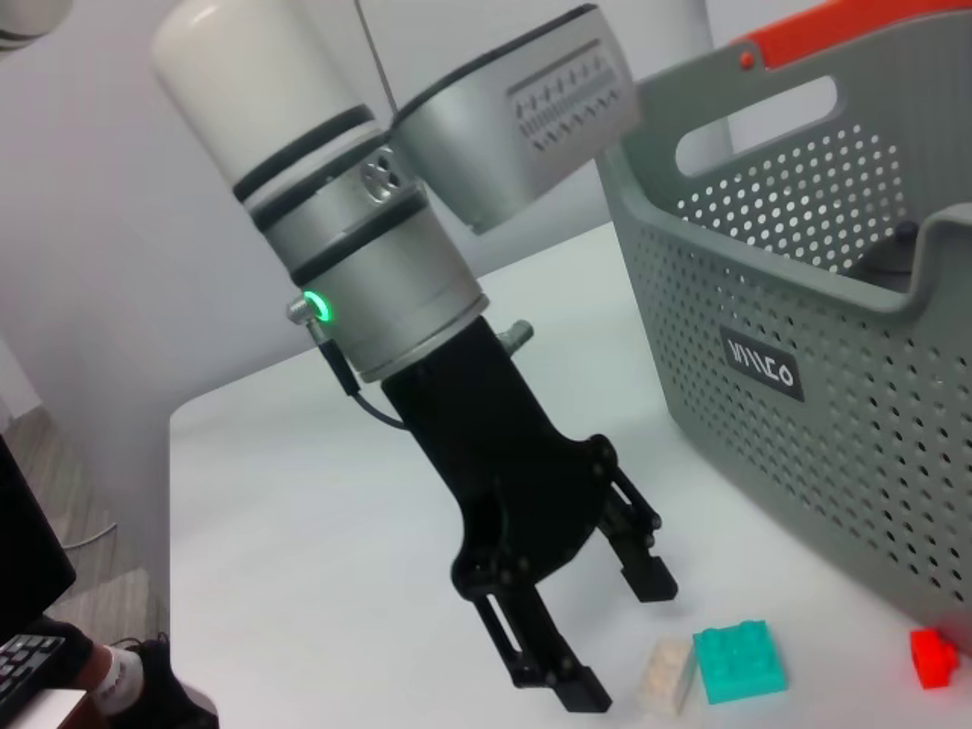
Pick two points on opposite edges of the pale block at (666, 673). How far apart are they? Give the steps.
Actual span ≈ 1.9 cm
Edges: (646, 667), (690, 682)
Apparent span = √((690 − 646)² + (682 − 667)²) = 46 px
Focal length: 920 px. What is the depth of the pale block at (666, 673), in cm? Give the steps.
Depth = focal length × actual span / apparent span = 920 × 1.9 / 46 = 38.0 cm
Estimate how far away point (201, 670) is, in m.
0.503
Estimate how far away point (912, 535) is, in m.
0.343
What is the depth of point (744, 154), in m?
0.549
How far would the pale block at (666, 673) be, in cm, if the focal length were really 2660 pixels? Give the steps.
Depth = focal length × actual span / apparent span = 2660 × 1.9 / 46 = 109.9 cm
